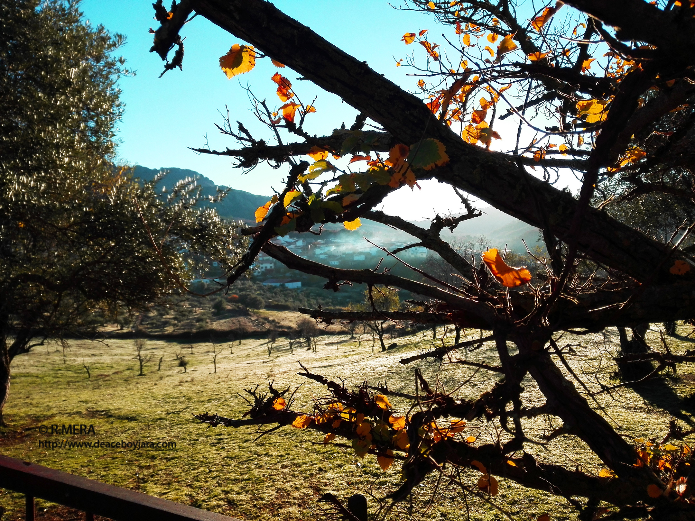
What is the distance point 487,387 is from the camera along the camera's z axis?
6531 millimetres

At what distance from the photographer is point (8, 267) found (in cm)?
645

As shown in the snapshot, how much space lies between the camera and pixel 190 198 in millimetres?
9156

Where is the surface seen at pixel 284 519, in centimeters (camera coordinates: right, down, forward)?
(-65, 270, 426)

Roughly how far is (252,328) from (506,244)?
30.8 metres

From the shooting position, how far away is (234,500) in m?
4.80

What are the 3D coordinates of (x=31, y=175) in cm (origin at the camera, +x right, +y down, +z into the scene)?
(-496, -134, 639)

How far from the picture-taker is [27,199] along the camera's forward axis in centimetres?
591

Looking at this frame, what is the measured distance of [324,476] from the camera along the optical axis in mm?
5016

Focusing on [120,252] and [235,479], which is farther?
[120,252]

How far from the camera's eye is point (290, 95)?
5.61 ft

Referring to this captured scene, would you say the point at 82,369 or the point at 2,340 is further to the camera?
the point at 82,369

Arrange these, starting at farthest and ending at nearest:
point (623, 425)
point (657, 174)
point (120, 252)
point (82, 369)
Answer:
point (82, 369), point (120, 252), point (623, 425), point (657, 174)

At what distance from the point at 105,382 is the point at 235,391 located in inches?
306

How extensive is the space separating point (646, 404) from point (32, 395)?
15.1 m

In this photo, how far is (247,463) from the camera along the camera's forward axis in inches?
228

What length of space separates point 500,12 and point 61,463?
27.8 feet

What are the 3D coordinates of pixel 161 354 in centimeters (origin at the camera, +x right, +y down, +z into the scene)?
(-1030, 519, 2258)

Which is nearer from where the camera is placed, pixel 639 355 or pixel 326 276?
pixel 326 276

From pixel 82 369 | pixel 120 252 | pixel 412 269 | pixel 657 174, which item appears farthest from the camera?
pixel 82 369

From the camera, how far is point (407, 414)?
1.20 m

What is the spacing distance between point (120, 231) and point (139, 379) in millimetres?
9604

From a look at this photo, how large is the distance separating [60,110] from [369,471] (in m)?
7.68
